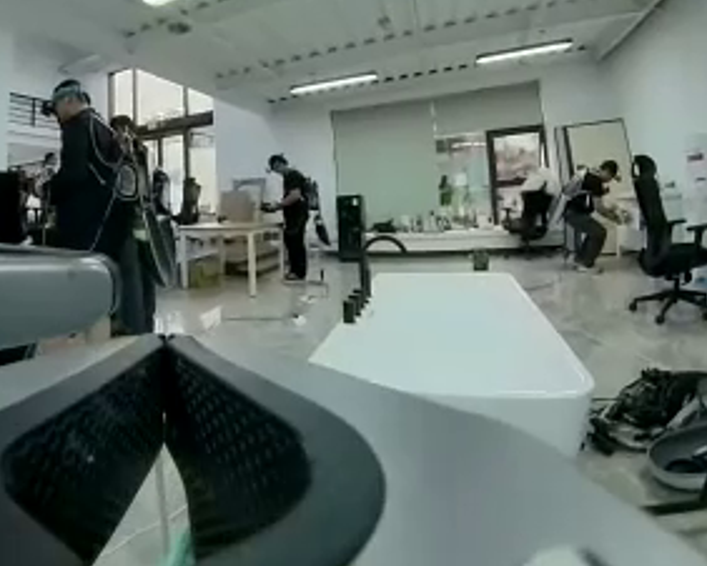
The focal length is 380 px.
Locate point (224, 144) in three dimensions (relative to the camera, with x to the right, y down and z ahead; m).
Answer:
(-1.617, -1.813, 4.628)

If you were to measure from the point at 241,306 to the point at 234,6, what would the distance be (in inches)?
101.63

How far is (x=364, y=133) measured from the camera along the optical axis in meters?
5.316

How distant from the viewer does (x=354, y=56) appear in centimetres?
393.1

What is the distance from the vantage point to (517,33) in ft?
11.880

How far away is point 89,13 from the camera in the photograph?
203.6cm

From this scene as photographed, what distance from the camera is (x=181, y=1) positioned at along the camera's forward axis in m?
2.239

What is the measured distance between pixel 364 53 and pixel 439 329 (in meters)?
3.651

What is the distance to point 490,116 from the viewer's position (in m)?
5.375

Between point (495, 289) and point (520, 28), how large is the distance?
3.274 meters

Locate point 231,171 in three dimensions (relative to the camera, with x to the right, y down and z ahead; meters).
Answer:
(-1.535, -1.444, 4.738)

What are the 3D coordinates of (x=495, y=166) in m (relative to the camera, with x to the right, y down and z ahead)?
(2.095, -1.536, 5.653)

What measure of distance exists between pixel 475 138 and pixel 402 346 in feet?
16.387

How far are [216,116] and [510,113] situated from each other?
4131 millimetres

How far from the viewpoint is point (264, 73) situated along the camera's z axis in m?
3.998

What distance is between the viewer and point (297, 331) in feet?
9.344

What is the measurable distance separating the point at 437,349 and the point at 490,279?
93.4 centimetres

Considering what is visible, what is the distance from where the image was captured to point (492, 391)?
91.1 cm
